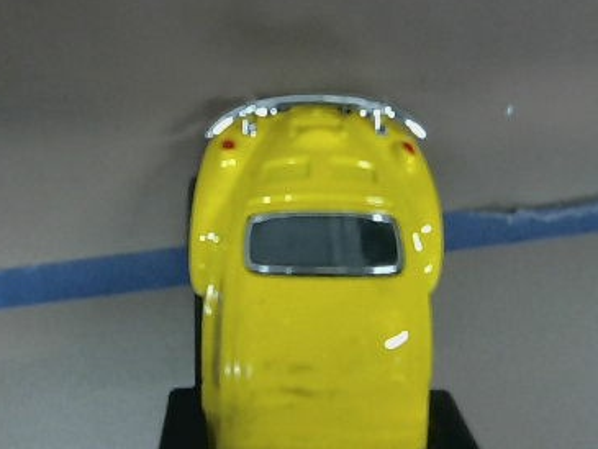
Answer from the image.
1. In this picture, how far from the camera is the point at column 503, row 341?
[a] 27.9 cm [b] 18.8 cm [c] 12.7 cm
[b] 18.8 cm
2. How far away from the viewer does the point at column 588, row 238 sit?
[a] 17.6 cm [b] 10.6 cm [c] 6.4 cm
[a] 17.6 cm
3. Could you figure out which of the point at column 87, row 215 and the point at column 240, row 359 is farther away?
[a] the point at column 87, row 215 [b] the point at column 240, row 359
[a] the point at column 87, row 215
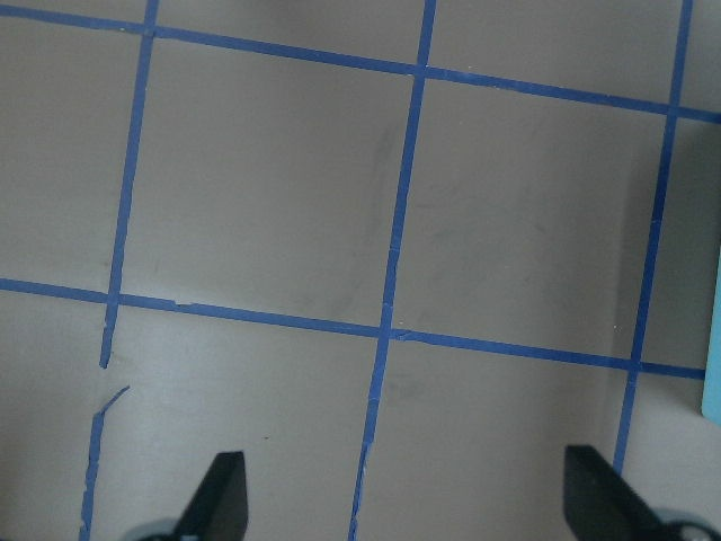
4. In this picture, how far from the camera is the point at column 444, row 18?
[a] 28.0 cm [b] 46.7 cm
[b] 46.7 cm
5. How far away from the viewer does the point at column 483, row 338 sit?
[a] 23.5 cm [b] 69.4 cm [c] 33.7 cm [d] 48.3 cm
[d] 48.3 cm
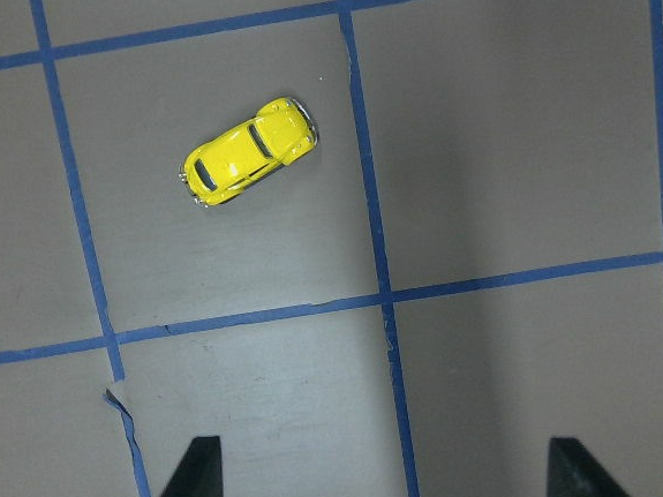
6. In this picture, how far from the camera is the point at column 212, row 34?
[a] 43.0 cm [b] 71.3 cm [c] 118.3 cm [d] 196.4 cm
[a] 43.0 cm
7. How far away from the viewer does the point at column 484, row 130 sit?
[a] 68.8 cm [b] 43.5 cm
[b] 43.5 cm
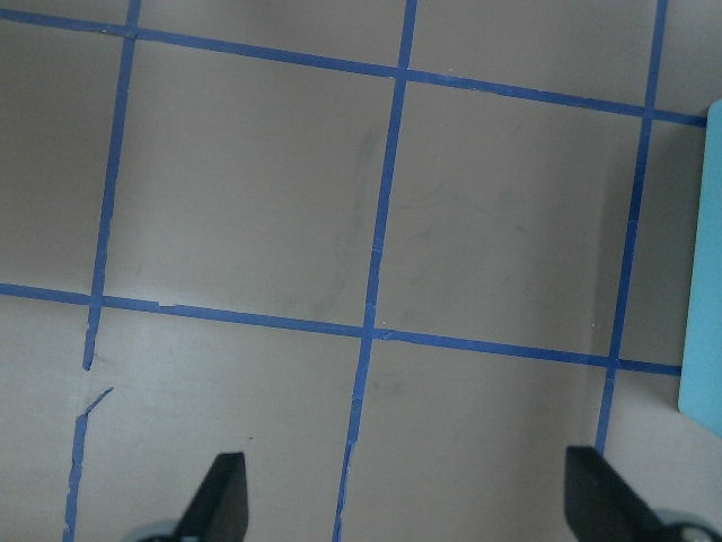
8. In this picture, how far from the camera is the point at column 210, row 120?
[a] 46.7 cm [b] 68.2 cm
[a] 46.7 cm
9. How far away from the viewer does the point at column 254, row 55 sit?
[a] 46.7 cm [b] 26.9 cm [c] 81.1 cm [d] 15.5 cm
[a] 46.7 cm
